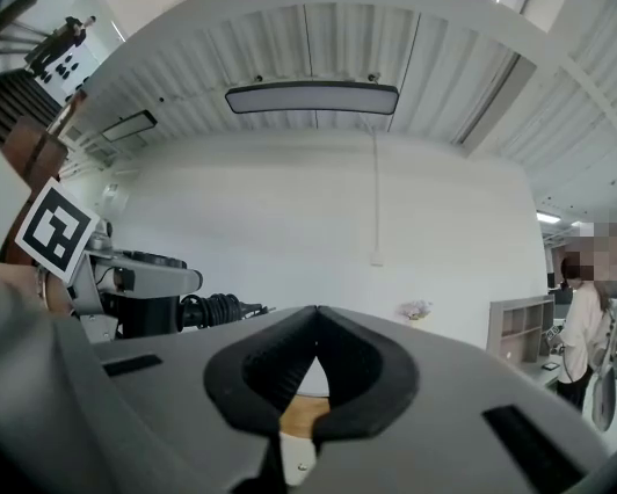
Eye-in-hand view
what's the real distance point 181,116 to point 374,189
232.3cm
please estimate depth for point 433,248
116.9cm
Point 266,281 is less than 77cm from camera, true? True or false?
false
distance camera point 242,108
104.0cm
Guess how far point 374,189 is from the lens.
133.2cm
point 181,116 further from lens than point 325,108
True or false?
true
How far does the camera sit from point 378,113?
92.7cm
